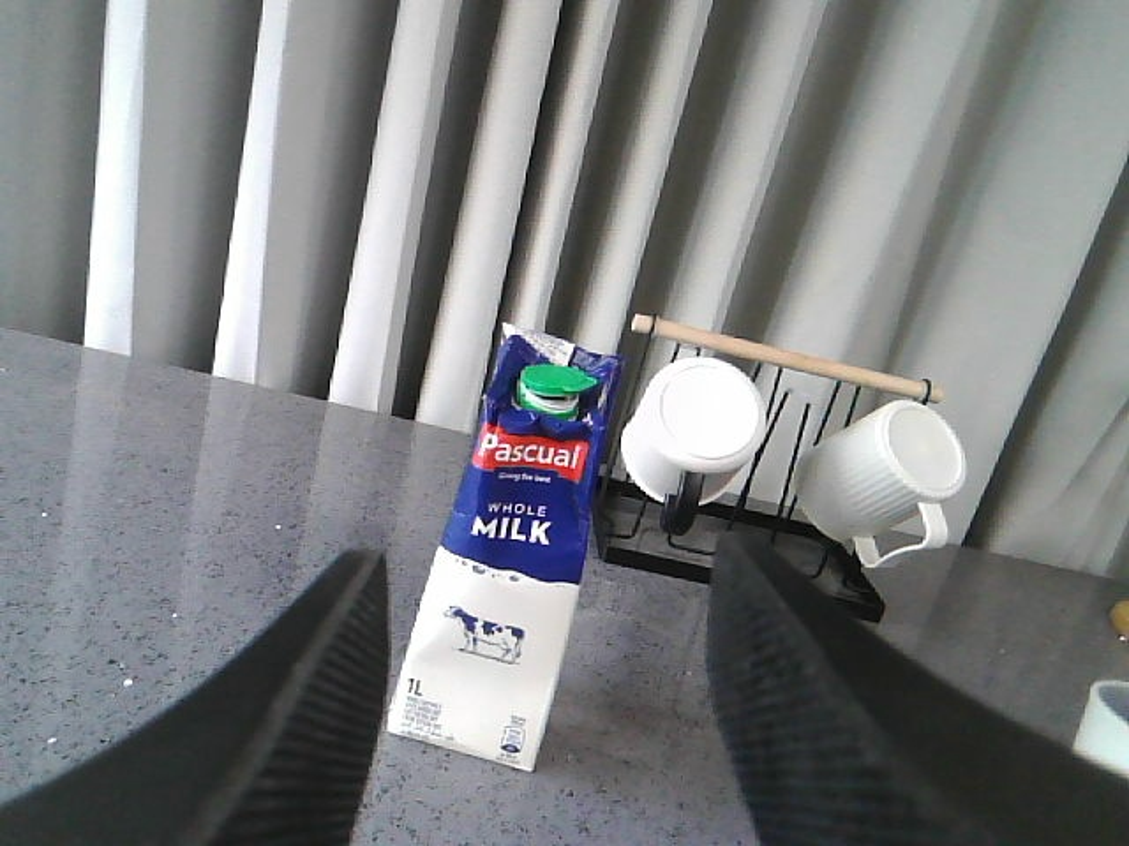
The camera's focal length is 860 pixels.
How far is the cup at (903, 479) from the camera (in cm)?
62.4
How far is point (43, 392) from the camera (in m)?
0.680
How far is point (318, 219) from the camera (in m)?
0.779
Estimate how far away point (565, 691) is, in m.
0.497
